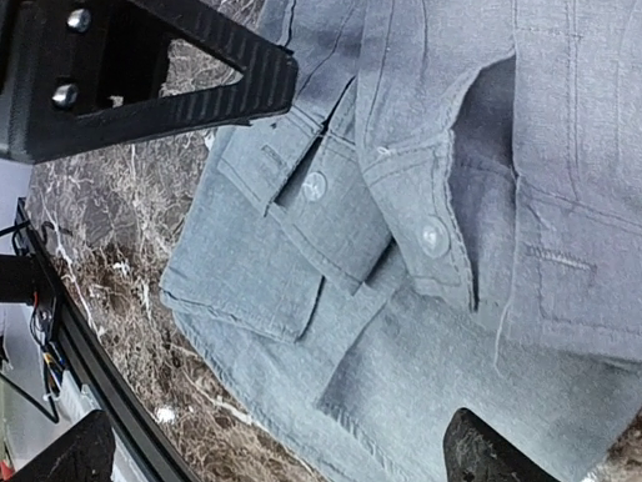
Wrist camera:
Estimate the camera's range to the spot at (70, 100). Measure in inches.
around 3.8 inches
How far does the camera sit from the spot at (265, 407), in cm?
around 19.4 centimetres
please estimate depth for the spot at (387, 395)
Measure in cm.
around 16.5 centimetres
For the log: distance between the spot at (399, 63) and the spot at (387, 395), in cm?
around 13.2 centimetres
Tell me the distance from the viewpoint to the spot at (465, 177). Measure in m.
around 0.137 metres
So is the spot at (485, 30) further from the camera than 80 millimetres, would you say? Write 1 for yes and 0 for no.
1
